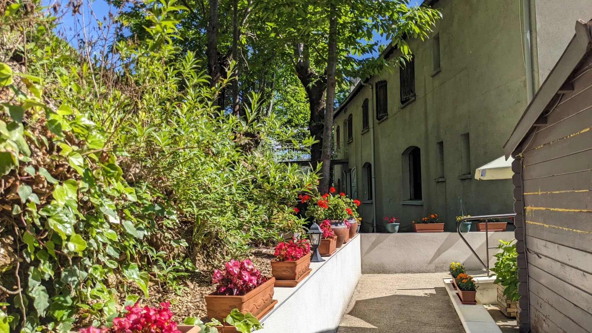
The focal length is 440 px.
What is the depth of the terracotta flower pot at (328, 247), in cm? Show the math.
Opposite edges: (327, 238), (327, 256)
True size: about 23.8 cm
Size in pixels = 256 - 238 = 18 px
Distance from the camera = focal length * true size / size in pixels = 440 * 23.8 / 18 = 581.8 cm
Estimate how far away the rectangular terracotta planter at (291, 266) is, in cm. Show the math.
Opposite edges: (271, 272), (309, 264)
True size: about 34.2 cm
Size in pixels = sqrt((309 - 271)^2 + (272 - 264)^2) = 39 px
Distance from the camera = focal length * true size / size in pixels = 440 * 34.2 / 39 = 385.8 cm
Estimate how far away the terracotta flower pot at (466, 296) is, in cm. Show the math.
Opposite edges: (457, 292), (476, 292)
True size: about 26.0 cm
Size in pixels = 476 - 457 = 19 px
Distance from the camera = focal length * true size / size in pixels = 440 * 26.0 / 19 = 602.1 cm
